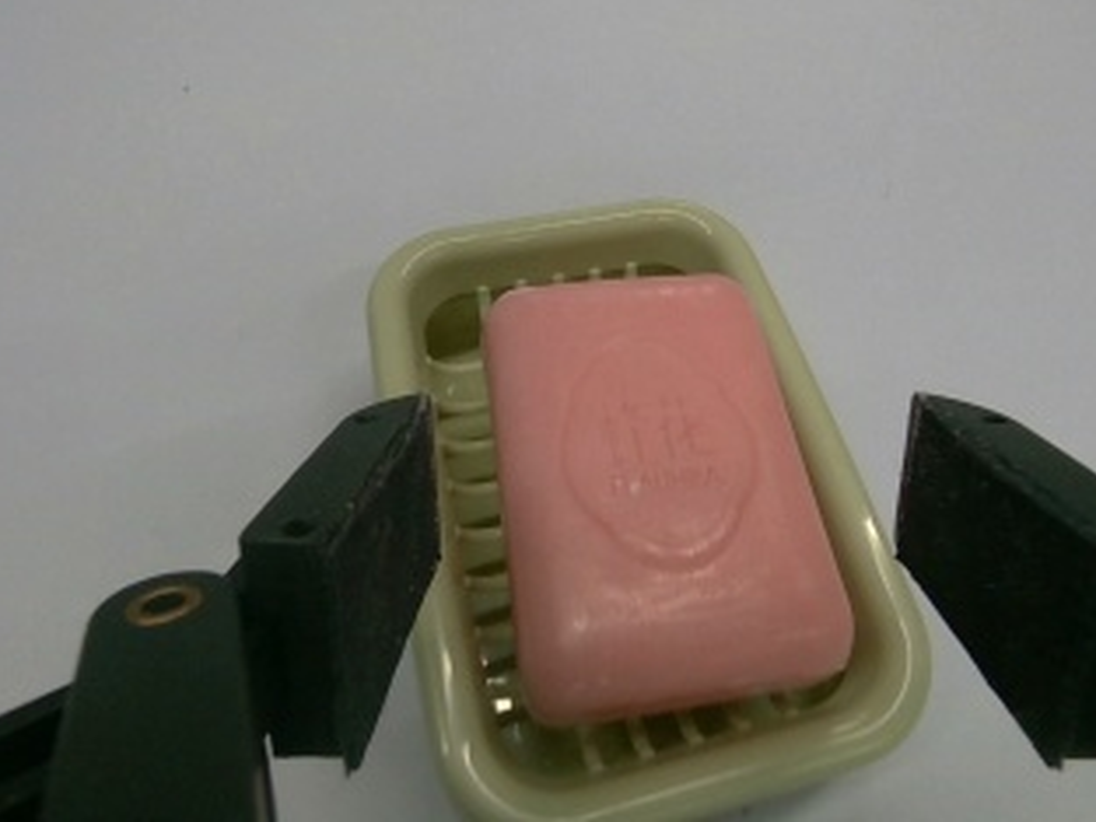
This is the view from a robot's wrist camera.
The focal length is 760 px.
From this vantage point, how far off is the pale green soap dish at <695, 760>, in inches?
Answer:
4.6 in.
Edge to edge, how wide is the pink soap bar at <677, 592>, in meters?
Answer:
0.051 m.
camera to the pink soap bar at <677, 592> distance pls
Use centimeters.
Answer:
11.5 cm.
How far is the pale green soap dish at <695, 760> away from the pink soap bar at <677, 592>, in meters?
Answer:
0.027 m.
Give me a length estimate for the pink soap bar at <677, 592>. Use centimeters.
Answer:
7.6 cm.
